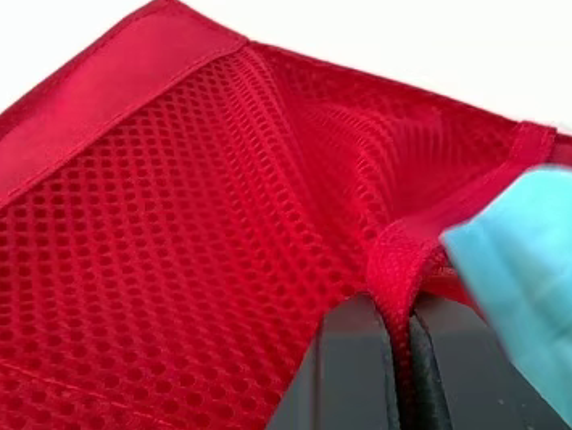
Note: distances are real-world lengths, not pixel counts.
What is the Euclidean distance between pixel <131, 136> and pixel <5, 157>? About 1.2 inches.
Which is more close to camera, pixel <131, 202> or pixel <186, 29>? Pixel <131, 202>.
How far is pixel <128, 132> from where the picture was taken? About 6.3 inches.
Distance of pixel <216, 184> from the lens? About 5.8 inches.
Between pixel <124, 128> and pixel <216, 184>, what's the distance? About 1.2 inches.
Where along the depth axis is pixel <124, 128>, counting from the camera? About 6.3 inches.
Tell me the distance from the viewpoint to pixel <5, 157>. About 6.3 inches.
Checking: how far is pixel <131, 136> from my camera right now? About 6.2 inches.
